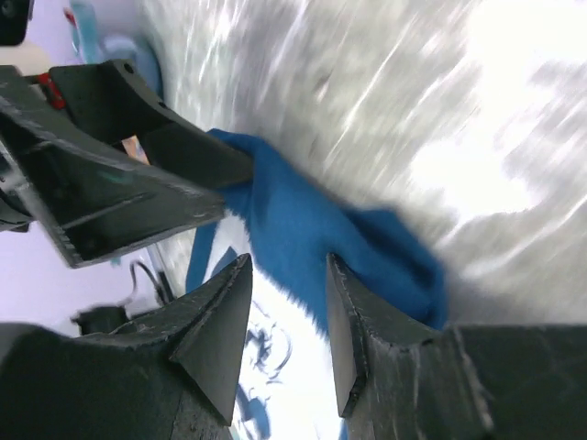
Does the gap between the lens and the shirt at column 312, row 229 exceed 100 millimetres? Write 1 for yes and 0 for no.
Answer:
1
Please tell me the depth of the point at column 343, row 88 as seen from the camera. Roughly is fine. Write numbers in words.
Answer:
One hundred sixty-four millimetres
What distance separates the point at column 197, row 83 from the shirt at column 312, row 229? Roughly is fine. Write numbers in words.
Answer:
Two hundred thirty-seven millimetres
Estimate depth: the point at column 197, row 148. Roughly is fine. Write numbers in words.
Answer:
Two hundred forty-two millimetres
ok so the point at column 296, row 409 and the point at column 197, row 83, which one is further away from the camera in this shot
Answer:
The point at column 197, row 83
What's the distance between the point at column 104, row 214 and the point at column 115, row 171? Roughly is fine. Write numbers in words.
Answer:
Twenty-six millimetres
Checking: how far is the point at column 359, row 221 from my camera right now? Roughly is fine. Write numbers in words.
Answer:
One hundred sixty-four millimetres
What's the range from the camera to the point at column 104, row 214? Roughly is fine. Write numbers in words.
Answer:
One hundred eighty-eight millimetres
